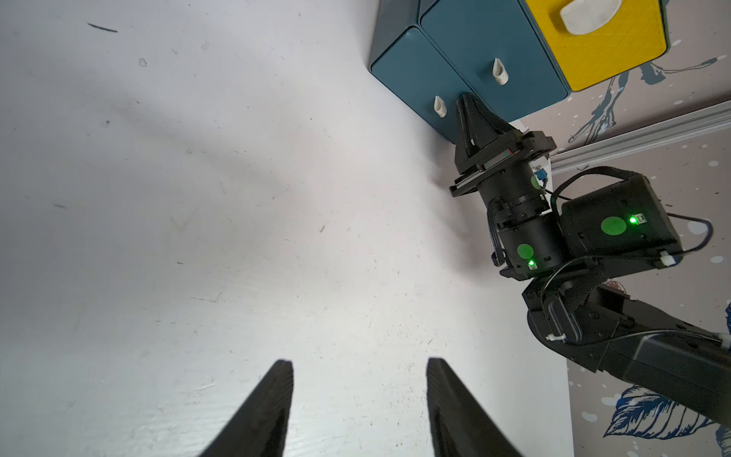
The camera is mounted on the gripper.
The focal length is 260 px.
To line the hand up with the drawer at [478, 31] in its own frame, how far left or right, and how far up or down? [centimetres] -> Move 11.1cm to the right and 13.1cm up.
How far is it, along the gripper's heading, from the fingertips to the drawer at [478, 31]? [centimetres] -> The drawer at [478, 31]: 23.0cm.
